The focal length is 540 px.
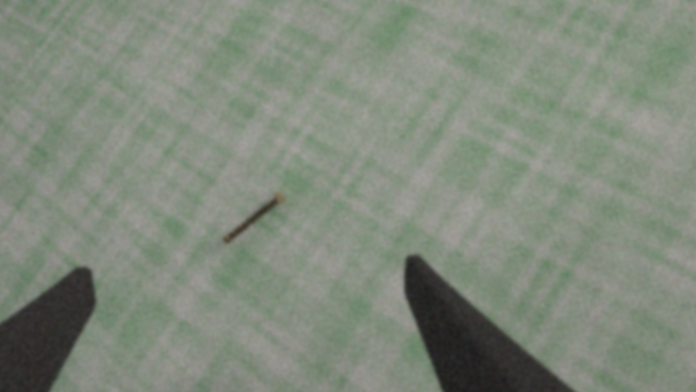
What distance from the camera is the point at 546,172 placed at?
0.17 meters

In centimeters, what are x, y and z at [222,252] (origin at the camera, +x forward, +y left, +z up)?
(18.1, 4.3, -1.9)

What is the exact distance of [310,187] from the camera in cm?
18.3

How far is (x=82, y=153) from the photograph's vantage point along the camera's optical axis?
20.2cm

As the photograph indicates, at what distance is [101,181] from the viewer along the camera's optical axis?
0.647ft

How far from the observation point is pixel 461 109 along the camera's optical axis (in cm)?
18.2

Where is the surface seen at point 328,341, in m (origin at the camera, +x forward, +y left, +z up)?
(0.167, 0.007, -0.045)

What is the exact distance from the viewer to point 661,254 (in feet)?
0.53

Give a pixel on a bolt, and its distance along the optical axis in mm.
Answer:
(254, 217), 179 mm

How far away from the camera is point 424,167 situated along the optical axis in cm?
17.8

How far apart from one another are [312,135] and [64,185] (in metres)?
0.10

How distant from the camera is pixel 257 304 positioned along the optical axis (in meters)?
0.17
